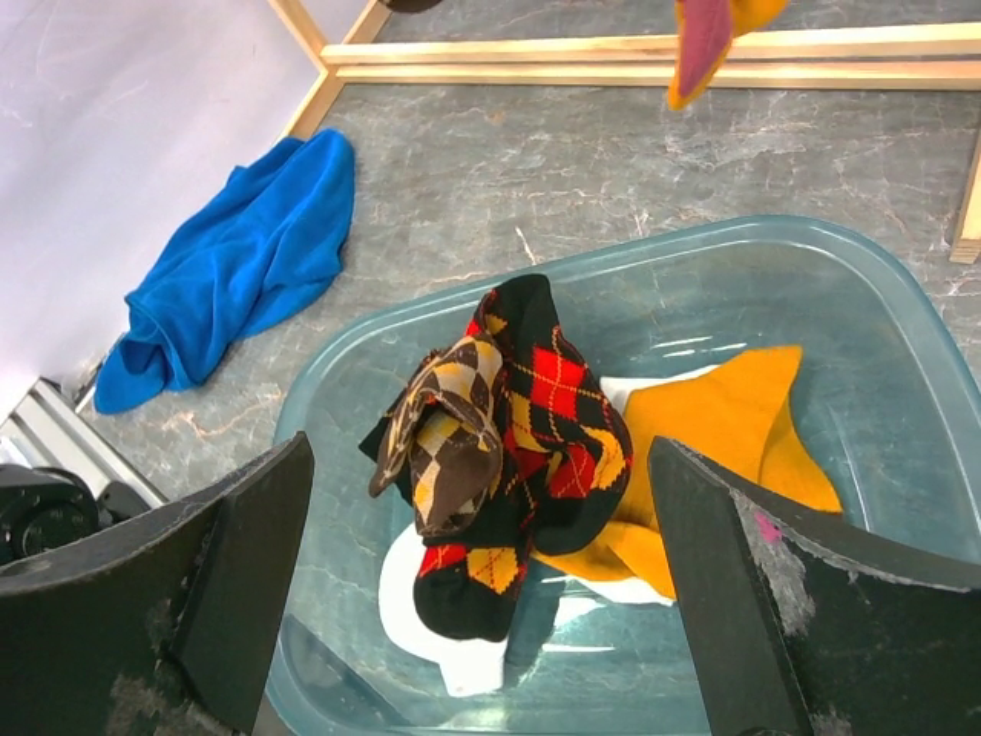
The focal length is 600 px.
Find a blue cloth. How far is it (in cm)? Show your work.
Location: (238, 276)
Endpoints: (102, 413), (354, 153)
Apparent size = sqrt((354 - 102)**2 + (413 - 153)**2) = 362 px
Real size ~ 34.6 cm
Depth = focal length * real size / apparent size = 600 * 34.6 / 362 = 57.3 cm
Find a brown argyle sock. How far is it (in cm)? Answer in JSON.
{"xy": [445, 437], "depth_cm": 33.2}
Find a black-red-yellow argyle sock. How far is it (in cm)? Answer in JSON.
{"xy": [567, 414], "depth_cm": 31.6}
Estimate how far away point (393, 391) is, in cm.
43.3
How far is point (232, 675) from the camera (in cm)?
10.3
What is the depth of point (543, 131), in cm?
52.0
